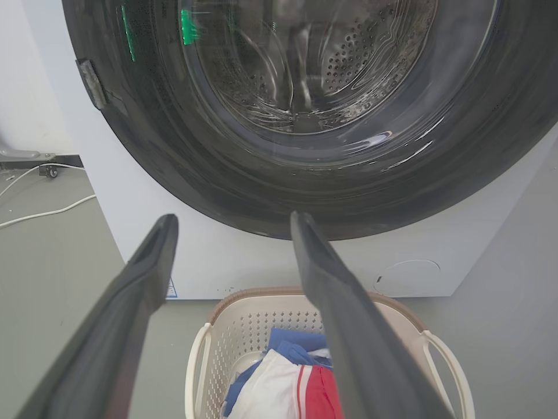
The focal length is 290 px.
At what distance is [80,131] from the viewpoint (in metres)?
0.314

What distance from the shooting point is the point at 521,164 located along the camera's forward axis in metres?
0.395

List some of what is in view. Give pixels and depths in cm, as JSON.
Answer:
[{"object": "washing machine door", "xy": [319, 191], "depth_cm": 36.2}]

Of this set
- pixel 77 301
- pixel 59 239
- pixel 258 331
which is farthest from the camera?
pixel 59 239

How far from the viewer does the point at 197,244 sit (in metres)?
0.447

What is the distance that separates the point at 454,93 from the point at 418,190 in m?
0.112

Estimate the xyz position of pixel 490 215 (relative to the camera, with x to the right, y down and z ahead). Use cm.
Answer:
(31.4, 0.8, 45.0)

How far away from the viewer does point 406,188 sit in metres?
0.358

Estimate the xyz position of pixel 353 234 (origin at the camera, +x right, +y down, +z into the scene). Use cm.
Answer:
(9.7, 3.4, 39.1)

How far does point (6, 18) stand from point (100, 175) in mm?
780

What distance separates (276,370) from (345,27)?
43.1 cm

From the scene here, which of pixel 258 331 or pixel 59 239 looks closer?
pixel 258 331

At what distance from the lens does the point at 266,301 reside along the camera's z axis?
43.7 cm

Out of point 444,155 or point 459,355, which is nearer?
point 444,155

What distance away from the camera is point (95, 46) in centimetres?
23.2

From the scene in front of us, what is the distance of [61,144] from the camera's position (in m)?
0.918

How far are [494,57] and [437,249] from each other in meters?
0.300

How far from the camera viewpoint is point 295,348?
1.359ft
